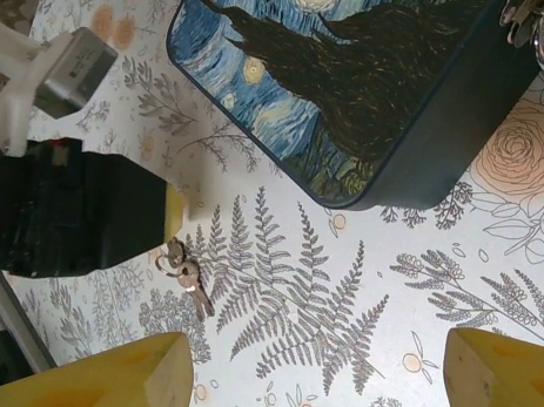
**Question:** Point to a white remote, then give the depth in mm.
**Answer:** Not found

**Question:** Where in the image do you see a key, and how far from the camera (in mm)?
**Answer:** (187, 278), 295 mm

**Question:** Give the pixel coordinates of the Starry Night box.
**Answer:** (368, 25)

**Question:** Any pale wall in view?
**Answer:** No

